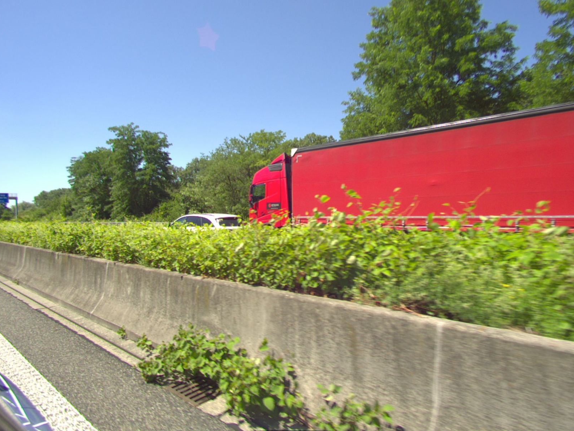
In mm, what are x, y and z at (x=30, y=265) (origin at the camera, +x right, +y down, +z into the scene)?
(-5987, 1145, 8508)

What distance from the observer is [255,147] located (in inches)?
1821

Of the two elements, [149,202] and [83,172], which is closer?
[149,202]

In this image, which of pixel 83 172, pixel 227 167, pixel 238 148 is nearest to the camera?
pixel 227 167

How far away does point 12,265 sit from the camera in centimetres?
955

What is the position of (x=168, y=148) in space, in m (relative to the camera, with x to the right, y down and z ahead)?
(-19.09, -10.44, 58.04)

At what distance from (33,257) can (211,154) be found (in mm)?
39328

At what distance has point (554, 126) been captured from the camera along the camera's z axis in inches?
342

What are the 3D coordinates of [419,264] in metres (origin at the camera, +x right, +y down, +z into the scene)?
(0.96, 0.35, 2.58)

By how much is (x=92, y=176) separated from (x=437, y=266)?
7525 cm

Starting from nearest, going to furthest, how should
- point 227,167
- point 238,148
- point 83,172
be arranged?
point 227,167 < point 238,148 < point 83,172

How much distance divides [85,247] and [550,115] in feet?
35.5

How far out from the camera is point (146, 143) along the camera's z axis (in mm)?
57499

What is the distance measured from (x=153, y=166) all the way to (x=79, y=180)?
985 inches

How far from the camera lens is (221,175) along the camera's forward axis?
1792 inches

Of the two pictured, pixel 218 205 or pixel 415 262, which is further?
pixel 218 205

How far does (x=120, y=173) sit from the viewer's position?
180ft

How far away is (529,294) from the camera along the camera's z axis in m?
2.08

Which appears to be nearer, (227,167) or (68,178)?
(227,167)

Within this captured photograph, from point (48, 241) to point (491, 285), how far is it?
810 centimetres

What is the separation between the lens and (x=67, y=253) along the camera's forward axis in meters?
7.19

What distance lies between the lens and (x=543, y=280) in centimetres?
211

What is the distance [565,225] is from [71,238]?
7267 mm
